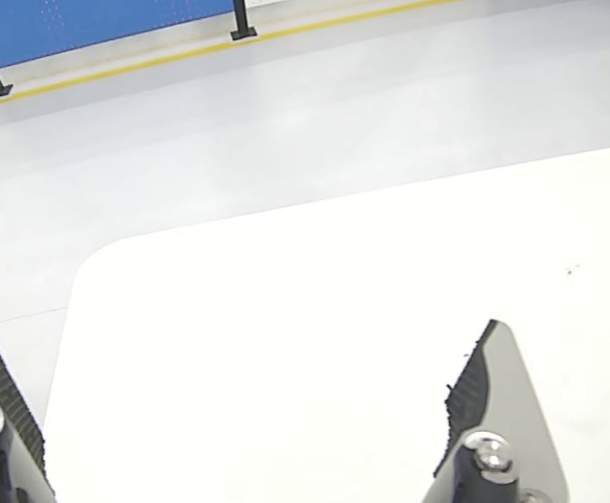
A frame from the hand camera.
The distance from the camera to the point at (x=439, y=351) is 12.8 in.
The distance between the lens and the point at (x=211, y=104) is 84.4 in.
Of the point at (x=134, y=481) and the point at (x=327, y=304), the camera is farther from the point at (x=327, y=304).
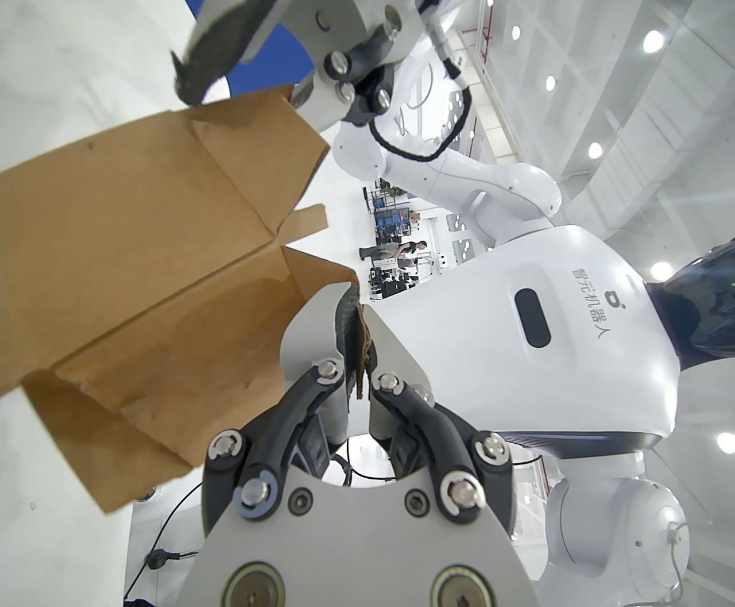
The distance from the camera to the point at (x=451, y=452) is 2.5 in.
The distance between the lens and the point at (x=74, y=91) is 8.9 in.
Of the point at (x=512, y=222) and the point at (x=137, y=297), the camera is farther from the point at (x=512, y=222).
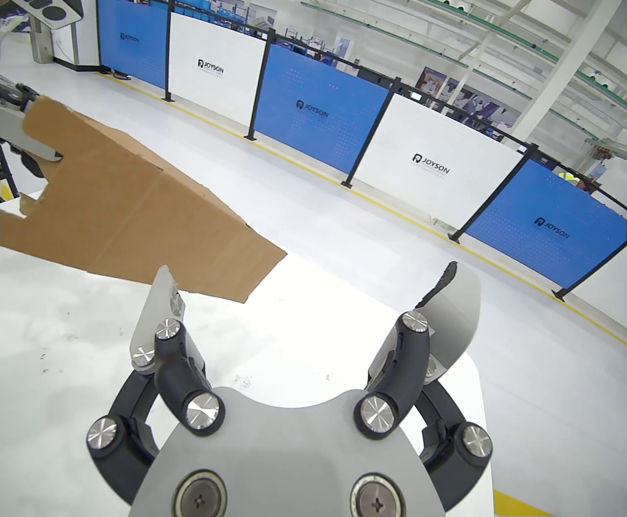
The distance from the camera to the point at (x=330, y=159) is 112.9 in.
The distance between the lens and the point at (x=294, y=249) is 65.9 in.
Of the point at (x=335, y=192) and the point at (x=121, y=488), the camera is farther from the point at (x=335, y=192).
